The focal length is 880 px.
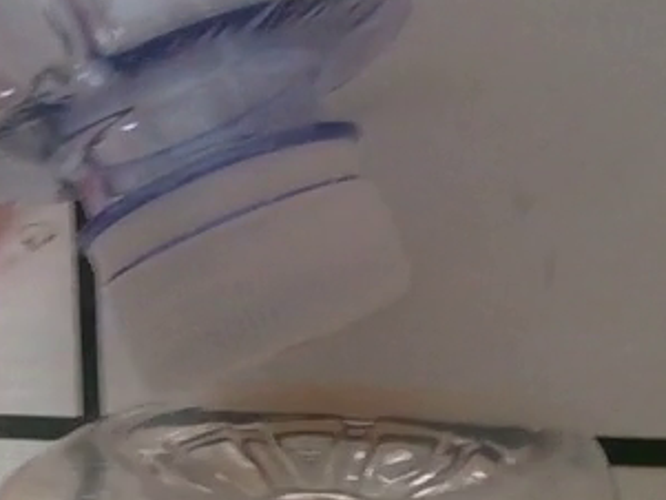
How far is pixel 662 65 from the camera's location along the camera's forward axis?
11.2 centimetres

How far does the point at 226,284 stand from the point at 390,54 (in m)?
0.051

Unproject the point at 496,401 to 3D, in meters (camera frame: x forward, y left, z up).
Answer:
(0.118, -0.022, -0.020)

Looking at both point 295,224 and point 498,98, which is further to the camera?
point 498,98

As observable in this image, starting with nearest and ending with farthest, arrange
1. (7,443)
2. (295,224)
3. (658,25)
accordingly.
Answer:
(295,224)
(658,25)
(7,443)

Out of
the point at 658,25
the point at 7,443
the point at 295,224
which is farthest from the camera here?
the point at 7,443

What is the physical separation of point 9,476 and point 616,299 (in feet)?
0.311

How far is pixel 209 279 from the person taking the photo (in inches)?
3.25

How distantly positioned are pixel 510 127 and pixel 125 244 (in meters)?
0.056

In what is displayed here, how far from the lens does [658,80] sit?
112 mm

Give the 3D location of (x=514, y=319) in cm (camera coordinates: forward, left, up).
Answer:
(11.7, -2.4, -0.9)

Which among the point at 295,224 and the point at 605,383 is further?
the point at 605,383

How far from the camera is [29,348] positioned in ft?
0.438

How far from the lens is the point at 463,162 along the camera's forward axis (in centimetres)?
11.8

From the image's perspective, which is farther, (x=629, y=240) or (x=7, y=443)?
(x=7, y=443)

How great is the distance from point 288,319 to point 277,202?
11 mm

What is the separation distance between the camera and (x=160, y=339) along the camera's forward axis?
0.279 feet

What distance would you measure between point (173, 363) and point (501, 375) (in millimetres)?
50

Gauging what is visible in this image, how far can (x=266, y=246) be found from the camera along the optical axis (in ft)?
0.271

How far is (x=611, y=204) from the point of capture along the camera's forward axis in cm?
11.4

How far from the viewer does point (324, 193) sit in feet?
0.284

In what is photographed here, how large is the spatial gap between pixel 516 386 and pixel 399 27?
5.1 centimetres

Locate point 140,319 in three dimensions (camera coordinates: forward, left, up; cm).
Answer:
(8.6, 1.9, -0.7)
